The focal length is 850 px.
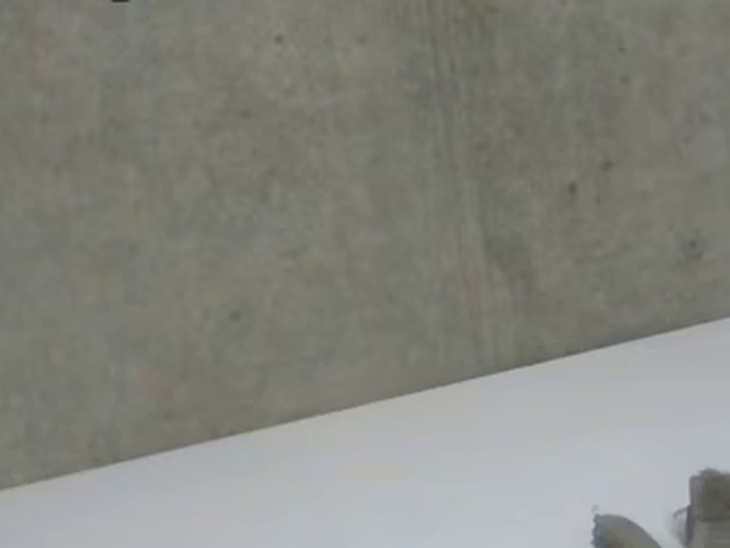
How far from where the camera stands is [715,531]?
414mm

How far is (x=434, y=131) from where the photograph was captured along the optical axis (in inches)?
28.47

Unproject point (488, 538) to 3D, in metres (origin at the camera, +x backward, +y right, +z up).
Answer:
(-0.516, 0.075, -0.157)

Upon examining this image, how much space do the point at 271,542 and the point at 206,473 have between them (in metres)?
0.135

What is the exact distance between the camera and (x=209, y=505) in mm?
627

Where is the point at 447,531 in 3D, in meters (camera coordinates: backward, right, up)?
(-0.530, 0.051, -0.156)

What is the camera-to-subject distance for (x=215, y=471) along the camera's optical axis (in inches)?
26.82

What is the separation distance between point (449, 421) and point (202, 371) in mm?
209

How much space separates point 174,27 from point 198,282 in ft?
0.676

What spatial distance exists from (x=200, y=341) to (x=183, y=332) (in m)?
0.016

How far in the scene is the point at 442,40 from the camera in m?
0.709

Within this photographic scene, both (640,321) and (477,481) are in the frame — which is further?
(640,321)

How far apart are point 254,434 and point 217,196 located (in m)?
0.201

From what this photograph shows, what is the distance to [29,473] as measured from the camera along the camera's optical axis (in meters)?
0.725

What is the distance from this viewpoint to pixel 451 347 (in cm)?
76.1

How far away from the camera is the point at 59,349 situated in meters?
0.712

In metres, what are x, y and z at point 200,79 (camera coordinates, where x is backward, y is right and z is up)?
(-0.687, -0.130, 0.157)

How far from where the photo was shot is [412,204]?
0.732 m

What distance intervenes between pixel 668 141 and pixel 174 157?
43.7cm
